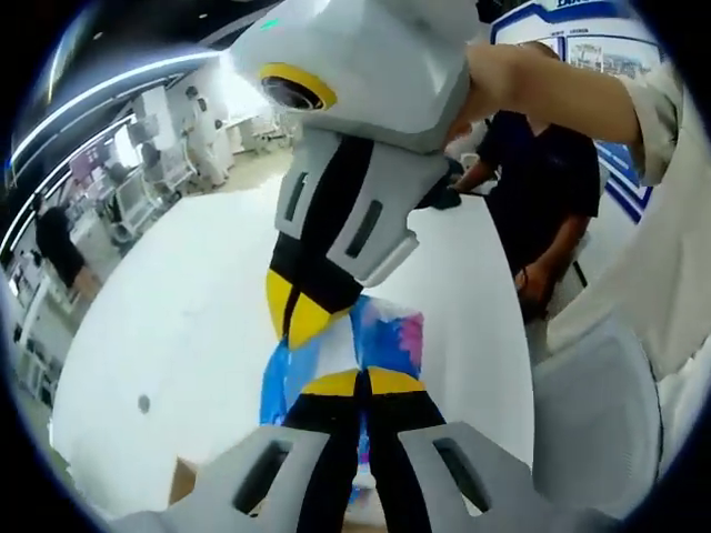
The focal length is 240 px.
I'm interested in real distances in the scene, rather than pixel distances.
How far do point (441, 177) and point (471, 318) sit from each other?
29.7 centimetres

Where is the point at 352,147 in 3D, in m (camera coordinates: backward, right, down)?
(-0.100, -0.005, -0.055)

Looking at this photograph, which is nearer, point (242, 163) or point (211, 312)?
point (211, 312)

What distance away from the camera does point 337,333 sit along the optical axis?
0.405ft

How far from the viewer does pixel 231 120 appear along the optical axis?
3.510 m

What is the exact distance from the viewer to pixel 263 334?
1.075 ft

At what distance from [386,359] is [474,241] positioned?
15.95 inches

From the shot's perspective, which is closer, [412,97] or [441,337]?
[412,97]

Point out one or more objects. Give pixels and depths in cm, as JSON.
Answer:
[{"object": "white table", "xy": [189, 310], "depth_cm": 36.2}]

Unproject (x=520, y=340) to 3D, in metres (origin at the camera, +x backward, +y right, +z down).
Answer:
(-0.286, 0.238, 0.115)

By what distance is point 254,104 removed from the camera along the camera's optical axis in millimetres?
3551

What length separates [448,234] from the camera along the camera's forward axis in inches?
18.49

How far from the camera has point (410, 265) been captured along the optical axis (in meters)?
0.412

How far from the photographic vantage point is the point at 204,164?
8.487 feet

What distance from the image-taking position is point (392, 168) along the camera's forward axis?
88mm

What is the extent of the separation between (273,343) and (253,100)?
201.37 inches

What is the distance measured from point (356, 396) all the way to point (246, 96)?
5380 mm

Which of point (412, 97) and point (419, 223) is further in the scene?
point (419, 223)
